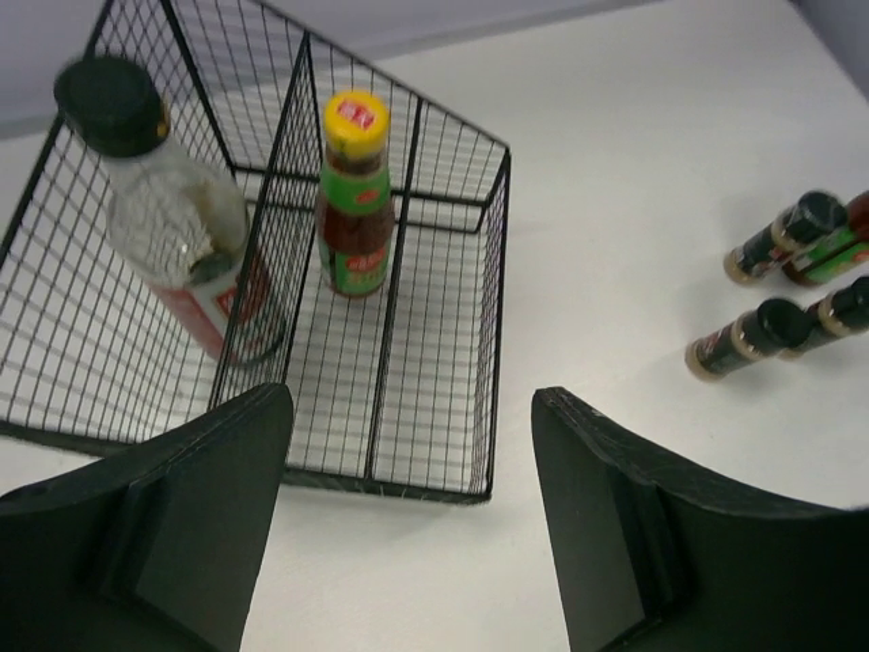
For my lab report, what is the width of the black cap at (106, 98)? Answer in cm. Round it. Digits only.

3

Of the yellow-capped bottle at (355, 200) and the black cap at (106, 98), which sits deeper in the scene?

yellow-capped bottle

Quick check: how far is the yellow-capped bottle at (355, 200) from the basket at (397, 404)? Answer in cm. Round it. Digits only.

19

